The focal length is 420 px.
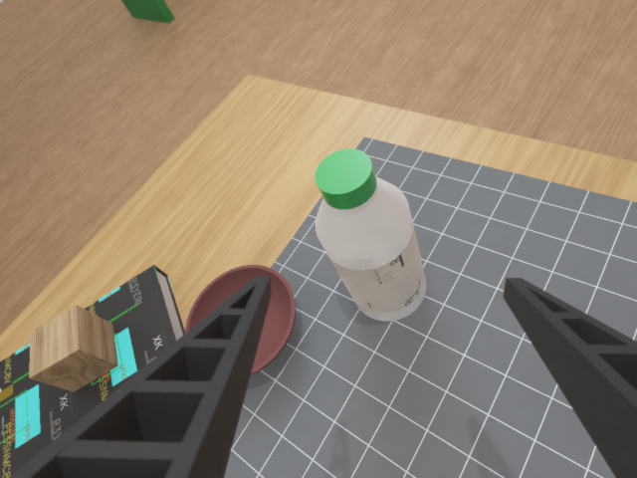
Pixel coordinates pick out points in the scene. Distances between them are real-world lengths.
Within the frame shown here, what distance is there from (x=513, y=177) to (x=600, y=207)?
0.064m

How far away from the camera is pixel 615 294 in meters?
0.266

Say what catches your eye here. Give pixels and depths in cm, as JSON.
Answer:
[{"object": "bottle", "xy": [369, 236], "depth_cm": 22.4}, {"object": "cube", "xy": [72, 350], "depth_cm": 30.0}, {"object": "book", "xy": [56, 409], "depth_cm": 32.6}]

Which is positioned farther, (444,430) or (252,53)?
(252,53)

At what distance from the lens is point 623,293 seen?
0.870 feet

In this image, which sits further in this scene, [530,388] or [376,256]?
[530,388]

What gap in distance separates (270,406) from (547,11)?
1561mm

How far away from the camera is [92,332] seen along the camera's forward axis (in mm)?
323

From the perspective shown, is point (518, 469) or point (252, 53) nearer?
point (518, 469)

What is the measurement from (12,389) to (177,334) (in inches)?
5.91

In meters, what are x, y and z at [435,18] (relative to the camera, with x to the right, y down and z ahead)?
(0.424, -0.799, 1.516)

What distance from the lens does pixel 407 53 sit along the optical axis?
1.459 meters

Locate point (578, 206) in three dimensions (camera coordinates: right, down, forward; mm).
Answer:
(190, -24, 305)

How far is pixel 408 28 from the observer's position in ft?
5.034

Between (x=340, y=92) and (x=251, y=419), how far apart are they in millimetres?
1332

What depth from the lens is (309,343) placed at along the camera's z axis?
0.314 metres

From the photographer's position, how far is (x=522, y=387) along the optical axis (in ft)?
0.835

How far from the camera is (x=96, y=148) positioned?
1.763 metres
